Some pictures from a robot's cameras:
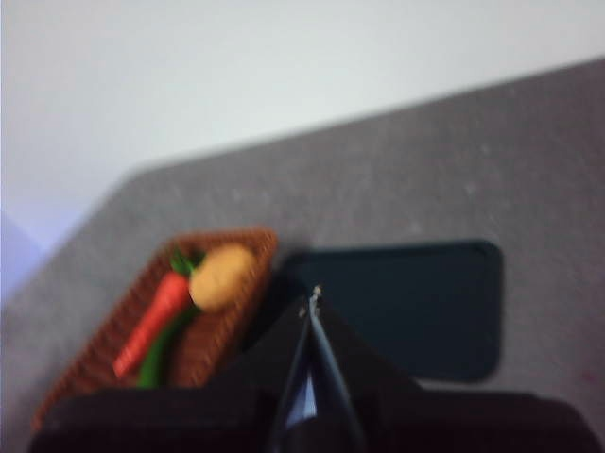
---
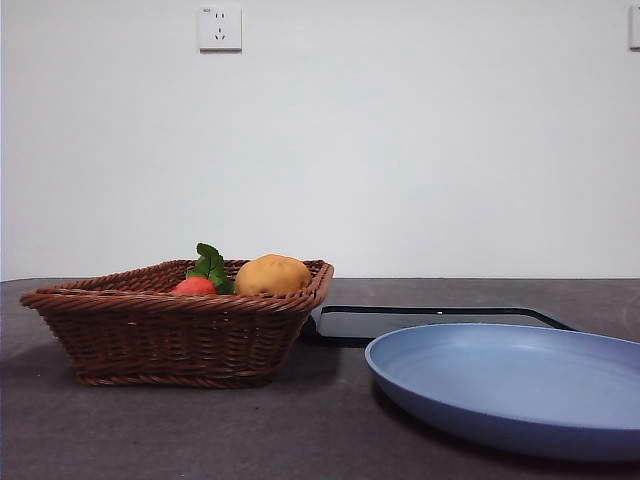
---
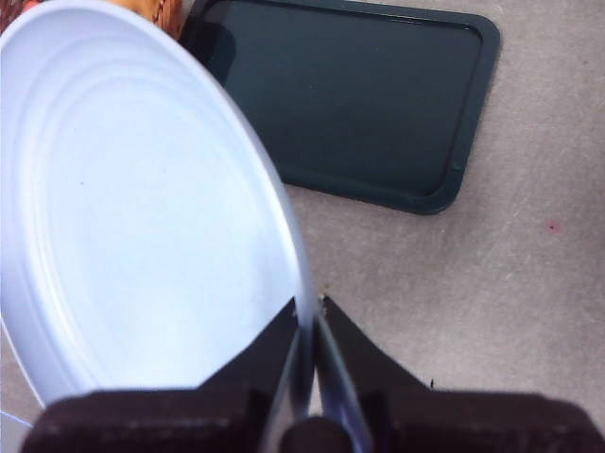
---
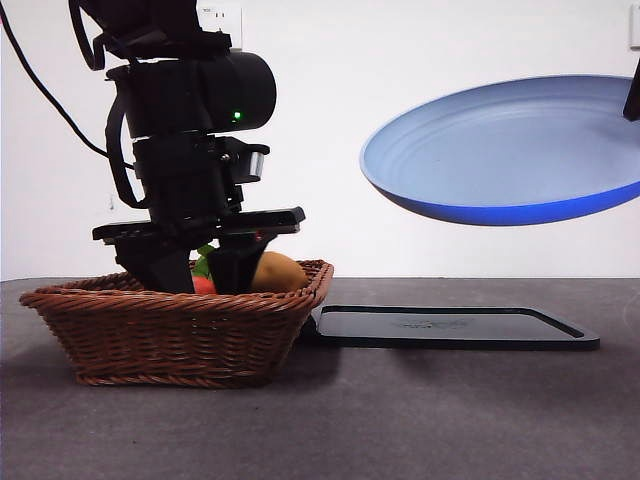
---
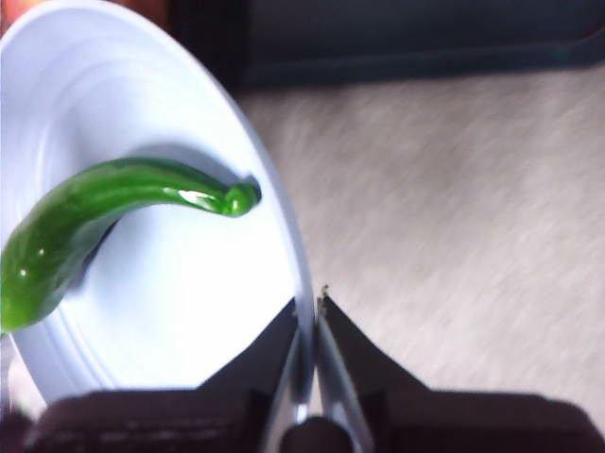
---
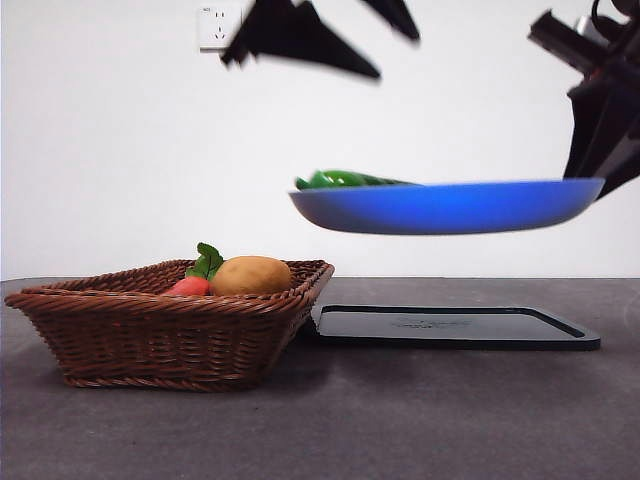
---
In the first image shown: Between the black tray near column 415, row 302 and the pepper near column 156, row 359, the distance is 28.6 cm.
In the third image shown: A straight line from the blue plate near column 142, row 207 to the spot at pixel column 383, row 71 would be 24.3 cm long.
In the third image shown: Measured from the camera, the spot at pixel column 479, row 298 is 29.3 cm away.
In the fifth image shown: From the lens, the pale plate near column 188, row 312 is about 17.7 cm away.
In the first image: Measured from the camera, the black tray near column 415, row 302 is 43.8 cm away.
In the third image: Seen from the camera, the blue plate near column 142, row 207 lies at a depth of 17.4 cm.
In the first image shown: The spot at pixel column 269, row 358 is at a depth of 9.1 cm.
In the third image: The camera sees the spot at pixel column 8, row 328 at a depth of 20.4 cm.
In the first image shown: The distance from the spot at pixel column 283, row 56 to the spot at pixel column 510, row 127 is 39.2 cm.
